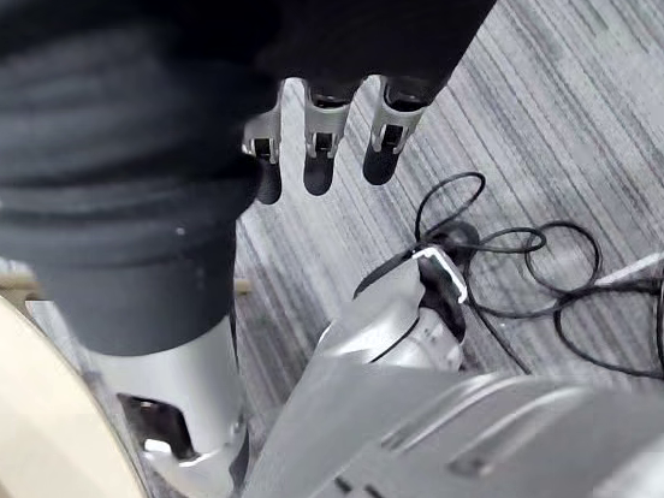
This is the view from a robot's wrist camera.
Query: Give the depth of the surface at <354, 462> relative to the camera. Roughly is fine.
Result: Measured from the camera, the surface at <354, 462> is 0.09 m away.
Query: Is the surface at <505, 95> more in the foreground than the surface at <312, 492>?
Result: no
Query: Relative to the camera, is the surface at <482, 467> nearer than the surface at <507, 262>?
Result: yes
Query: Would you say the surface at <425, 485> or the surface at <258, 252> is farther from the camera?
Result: Between the surface at <425, 485> and the surface at <258, 252>, the one lying at greater depth is the surface at <258, 252>.
